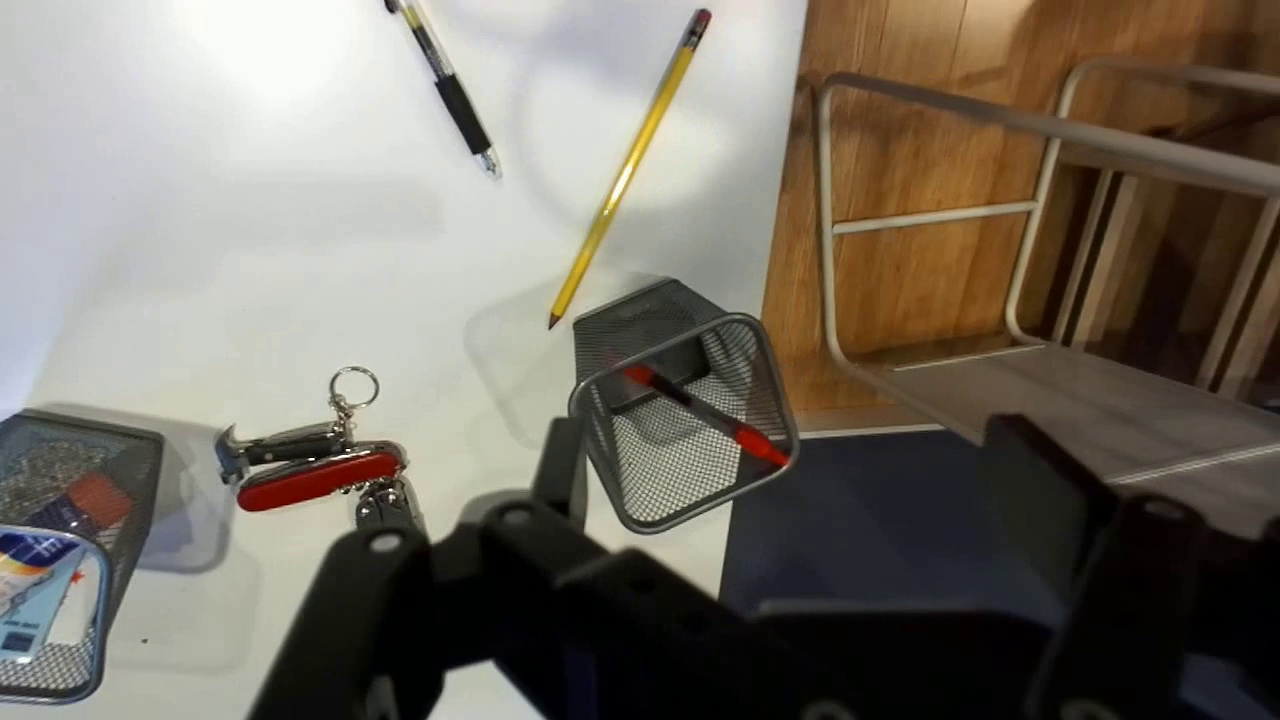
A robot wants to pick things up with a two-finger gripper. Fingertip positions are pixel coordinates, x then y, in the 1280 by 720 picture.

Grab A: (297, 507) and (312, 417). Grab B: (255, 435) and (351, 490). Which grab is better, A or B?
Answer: A

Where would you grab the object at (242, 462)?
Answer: [[302, 506], [332, 420]]

